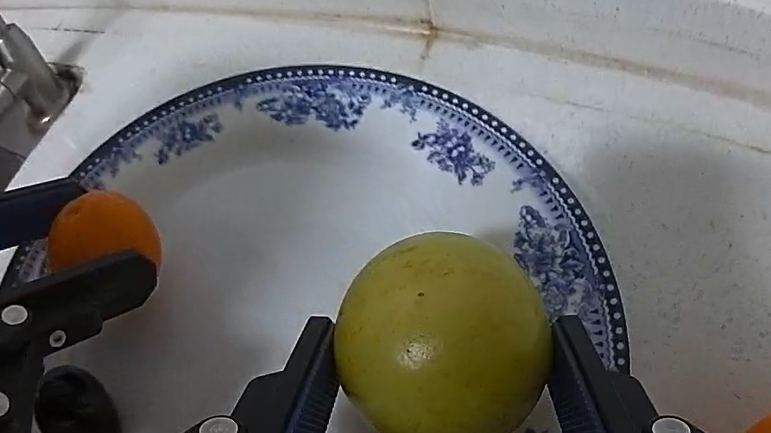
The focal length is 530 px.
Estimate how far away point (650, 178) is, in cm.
17.2
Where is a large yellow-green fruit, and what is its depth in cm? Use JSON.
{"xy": [442, 329], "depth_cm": 9.7}
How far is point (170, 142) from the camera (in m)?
0.185
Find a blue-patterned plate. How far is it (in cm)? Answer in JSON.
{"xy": [274, 181], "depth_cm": 17.7}
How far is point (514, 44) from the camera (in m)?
0.216
